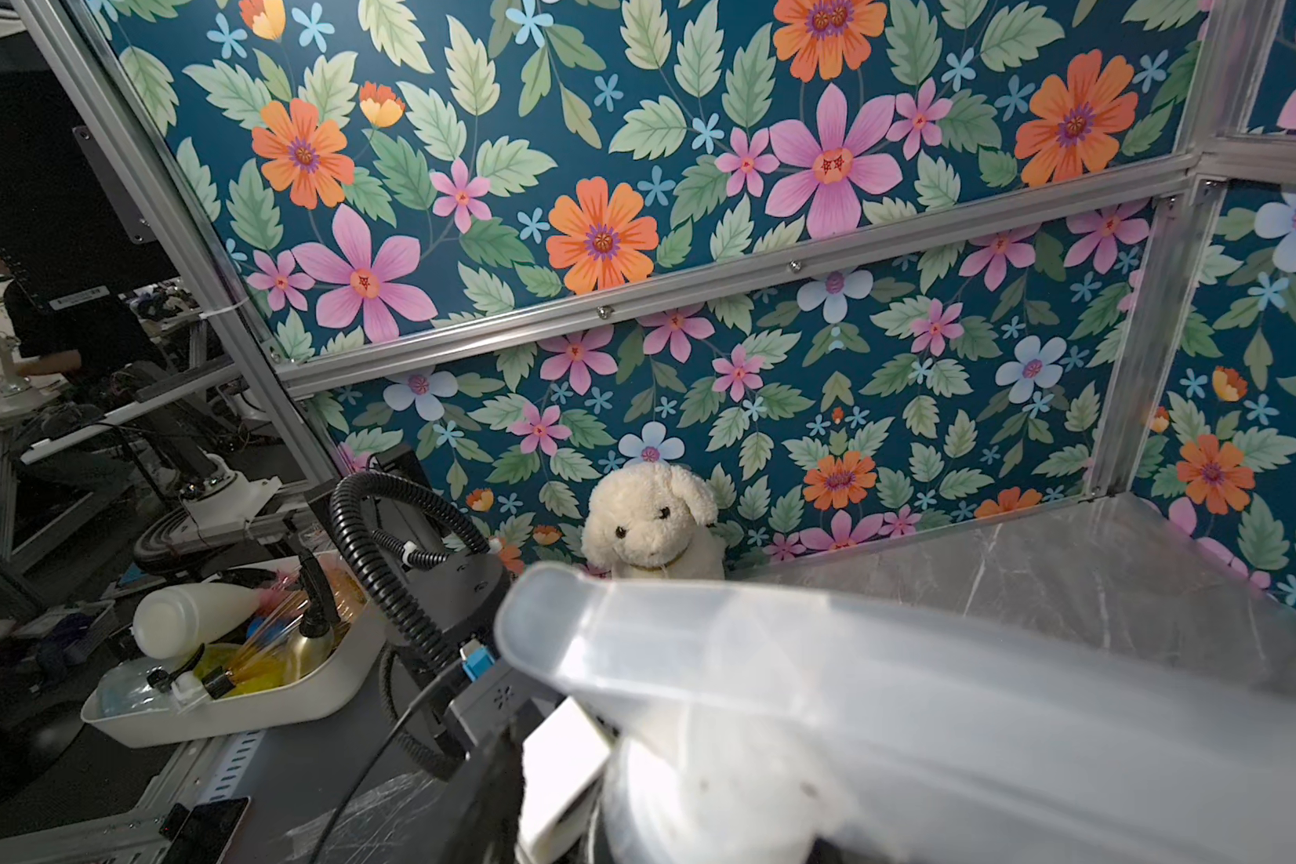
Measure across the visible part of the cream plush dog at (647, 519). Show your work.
Actual size: about 14.5 cm
Edge pixels: (587, 518), (714, 522)
Apparent size = sqrt((714 - 587)^2 + (522 - 518)^2) = 127 px
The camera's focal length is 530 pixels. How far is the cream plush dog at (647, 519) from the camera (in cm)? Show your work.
Distance = focal length * actual size / apparent size = 530 * 14.5 / 127 = 60.5 cm
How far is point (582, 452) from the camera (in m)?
0.680
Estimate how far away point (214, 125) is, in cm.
48.3
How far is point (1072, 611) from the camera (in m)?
0.598
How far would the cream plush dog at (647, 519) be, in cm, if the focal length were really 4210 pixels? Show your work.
Distance = focal length * actual size / apparent size = 4210 * 14.5 / 127 = 480.7 cm
